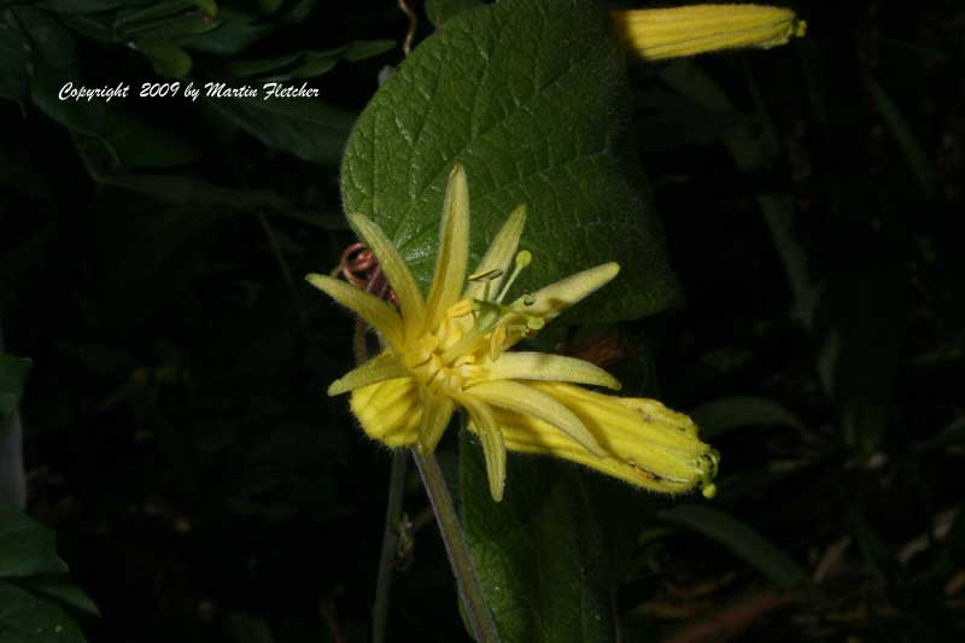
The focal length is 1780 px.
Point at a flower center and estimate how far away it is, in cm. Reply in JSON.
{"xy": [472, 334], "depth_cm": 30.2}
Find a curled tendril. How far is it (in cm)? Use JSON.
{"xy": [366, 272], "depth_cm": 34.7}
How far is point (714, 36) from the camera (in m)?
0.335
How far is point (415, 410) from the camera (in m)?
0.296
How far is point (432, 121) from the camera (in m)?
0.310
